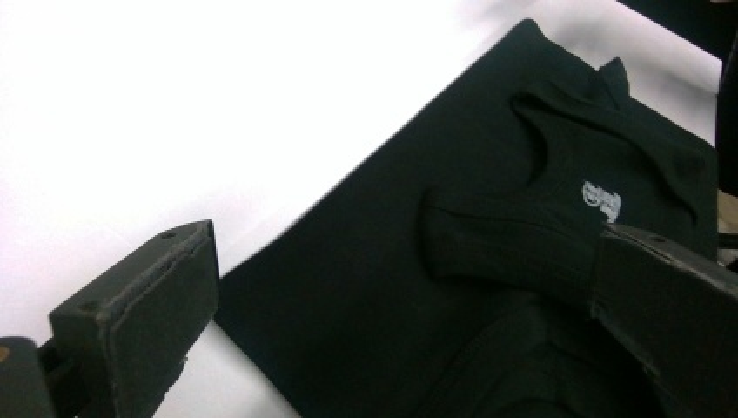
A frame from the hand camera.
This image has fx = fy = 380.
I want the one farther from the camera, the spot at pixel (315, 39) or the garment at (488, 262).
the spot at pixel (315, 39)
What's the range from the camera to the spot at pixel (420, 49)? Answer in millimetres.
about 293 millimetres
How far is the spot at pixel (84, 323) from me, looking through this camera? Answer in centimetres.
about 5 centimetres
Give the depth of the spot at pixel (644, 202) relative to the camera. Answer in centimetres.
about 24 centimetres
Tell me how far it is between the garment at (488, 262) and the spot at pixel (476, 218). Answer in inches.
about 1 inch
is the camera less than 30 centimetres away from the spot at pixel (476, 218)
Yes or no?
yes
